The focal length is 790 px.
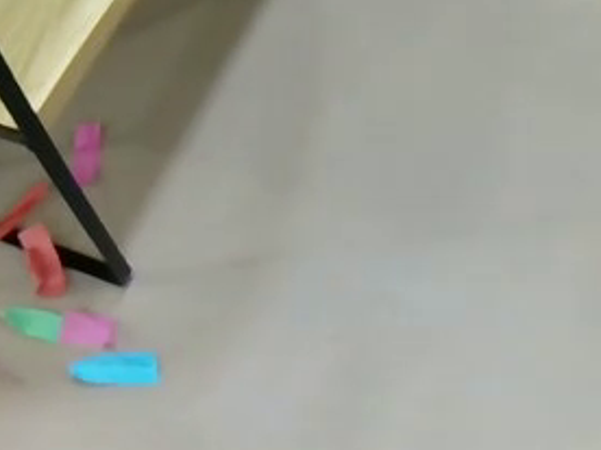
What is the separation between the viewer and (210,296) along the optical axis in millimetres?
463

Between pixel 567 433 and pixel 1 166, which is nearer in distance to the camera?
pixel 567 433

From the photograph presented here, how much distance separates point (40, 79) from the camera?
341 mm

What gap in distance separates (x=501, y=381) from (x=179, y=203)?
0.735ft

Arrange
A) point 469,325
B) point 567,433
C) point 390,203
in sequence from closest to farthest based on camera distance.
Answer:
point 567,433
point 469,325
point 390,203

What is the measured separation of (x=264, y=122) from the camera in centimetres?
51.7

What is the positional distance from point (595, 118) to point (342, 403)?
0.254 m

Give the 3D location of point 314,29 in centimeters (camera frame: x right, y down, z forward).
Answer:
(0.9, -13.9, 55.3)

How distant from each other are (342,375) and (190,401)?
0.285ft

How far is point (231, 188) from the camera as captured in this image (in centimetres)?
49.5

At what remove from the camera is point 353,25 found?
0.551 m

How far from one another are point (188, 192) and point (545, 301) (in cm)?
22.9

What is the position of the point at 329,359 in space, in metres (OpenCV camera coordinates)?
(0.016, 0.075, 0.438)

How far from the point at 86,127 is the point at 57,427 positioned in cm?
20.6

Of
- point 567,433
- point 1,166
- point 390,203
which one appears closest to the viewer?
point 567,433

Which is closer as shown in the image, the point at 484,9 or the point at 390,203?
the point at 390,203

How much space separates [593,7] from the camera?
0.546 meters

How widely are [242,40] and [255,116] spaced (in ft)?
0.228

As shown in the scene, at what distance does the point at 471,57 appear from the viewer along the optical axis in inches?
20.87

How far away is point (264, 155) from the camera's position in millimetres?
505

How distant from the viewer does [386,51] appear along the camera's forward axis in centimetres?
53.7

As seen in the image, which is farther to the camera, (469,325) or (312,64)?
(312,64)

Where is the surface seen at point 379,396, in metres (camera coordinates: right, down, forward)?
(0.043, 0.094, 0.426)
